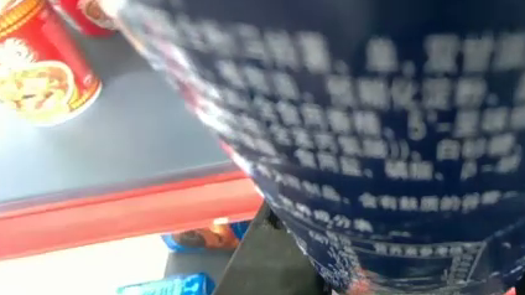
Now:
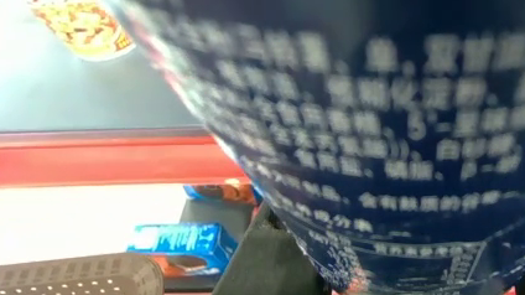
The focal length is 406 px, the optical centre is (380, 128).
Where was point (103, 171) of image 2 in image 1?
[66, 235]
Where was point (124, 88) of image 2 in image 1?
[80, 148]
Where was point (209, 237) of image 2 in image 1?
[194, 287]
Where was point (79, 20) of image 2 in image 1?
[27, 86]
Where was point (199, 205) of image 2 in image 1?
[182, 256]
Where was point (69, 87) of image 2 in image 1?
[24, 155]
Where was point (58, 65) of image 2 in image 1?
[11, 134]
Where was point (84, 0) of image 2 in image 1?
[29, 66]
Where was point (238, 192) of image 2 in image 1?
[221, 238]
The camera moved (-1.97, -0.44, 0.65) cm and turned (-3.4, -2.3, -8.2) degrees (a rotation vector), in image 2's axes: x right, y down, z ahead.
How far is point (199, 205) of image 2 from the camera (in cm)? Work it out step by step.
In image 1: (182, 256)
Lens distortion: small
Corrected for the turn = (182, 256) rotated by (3.4, 2.3, 8.2) degrees = (191, 201)
Parallax in x = 191 - 199 = -8 px, too small to triangulate
Depth by eye ~ 69.8 cm
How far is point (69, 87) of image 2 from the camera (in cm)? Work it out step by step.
In image 1: (24, 155)
Lens distortion: too large to triangulate
Depth by eye ~ 32.7 cm
